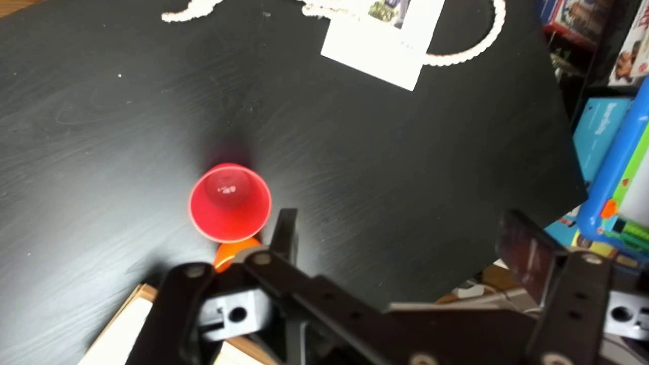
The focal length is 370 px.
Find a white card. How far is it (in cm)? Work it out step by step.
Location: (377, 46)
Edges: (349, 18), (428, 46)
Apparent size = sqrt((428 - 349)^2 + (46 - 18)^2) = 84 px
Real size: about 10.6 cm
Distance from the camera = focal length * real size / apparent size = 370 * 10.6 / 84 = 46.7 cm
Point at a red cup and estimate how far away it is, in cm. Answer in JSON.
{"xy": [230, 191], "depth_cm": 43.5}
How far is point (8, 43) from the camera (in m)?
0.350
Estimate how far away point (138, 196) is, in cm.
41.0
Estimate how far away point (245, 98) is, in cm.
42.0
